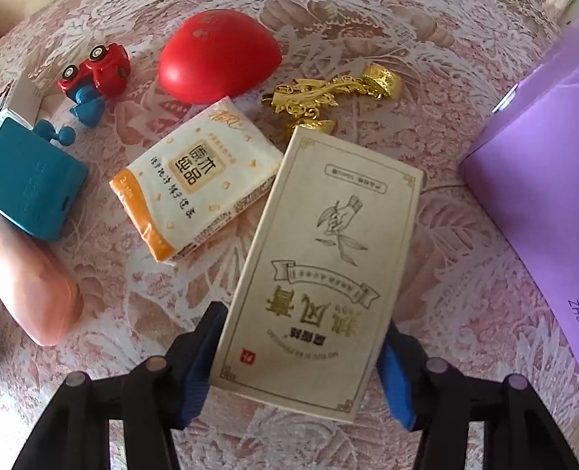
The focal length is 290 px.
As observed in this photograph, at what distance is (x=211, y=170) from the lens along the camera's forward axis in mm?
133

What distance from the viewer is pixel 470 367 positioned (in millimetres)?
143

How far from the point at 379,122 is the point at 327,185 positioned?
0.339 feet

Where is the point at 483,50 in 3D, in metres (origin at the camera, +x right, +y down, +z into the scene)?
(0.190, -0.184, 0.196)

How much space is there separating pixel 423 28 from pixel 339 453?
1.106ft

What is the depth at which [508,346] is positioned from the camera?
0.145 m

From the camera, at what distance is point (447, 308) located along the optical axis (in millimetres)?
150

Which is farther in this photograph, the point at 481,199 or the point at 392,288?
the point at 481,199

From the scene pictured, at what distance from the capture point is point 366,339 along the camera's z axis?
0.297 feet

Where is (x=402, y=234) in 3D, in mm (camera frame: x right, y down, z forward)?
(39, 0, 96)

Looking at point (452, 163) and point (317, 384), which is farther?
point (452, 163)

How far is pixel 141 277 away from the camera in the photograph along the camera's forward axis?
5.98 inches

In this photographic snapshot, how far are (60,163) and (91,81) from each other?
7.2cm

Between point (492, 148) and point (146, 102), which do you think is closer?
point (492, 148)

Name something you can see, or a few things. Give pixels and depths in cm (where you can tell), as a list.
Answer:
- toy car (97,69): 14.8 cm
- cream box (317,272): 9.3 cm
- purple box (577,206)
- tissue pack (194,178): 13.2 cm

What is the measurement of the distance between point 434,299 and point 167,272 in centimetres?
15.3

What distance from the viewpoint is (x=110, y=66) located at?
0.505ft

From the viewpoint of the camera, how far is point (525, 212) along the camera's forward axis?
0.433 ft
